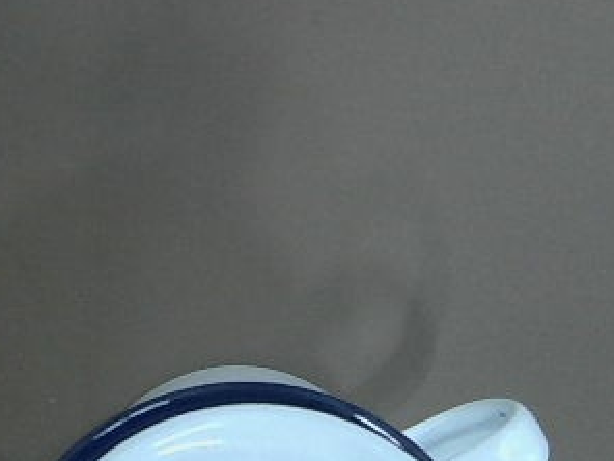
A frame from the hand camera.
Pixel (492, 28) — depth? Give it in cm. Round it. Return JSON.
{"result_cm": 35}
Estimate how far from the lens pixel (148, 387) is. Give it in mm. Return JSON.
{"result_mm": 334}
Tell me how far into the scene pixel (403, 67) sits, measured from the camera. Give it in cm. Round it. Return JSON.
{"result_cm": 35}
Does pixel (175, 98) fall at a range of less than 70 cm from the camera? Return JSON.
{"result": true}
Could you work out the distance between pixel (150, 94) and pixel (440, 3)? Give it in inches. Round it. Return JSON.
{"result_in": 4}
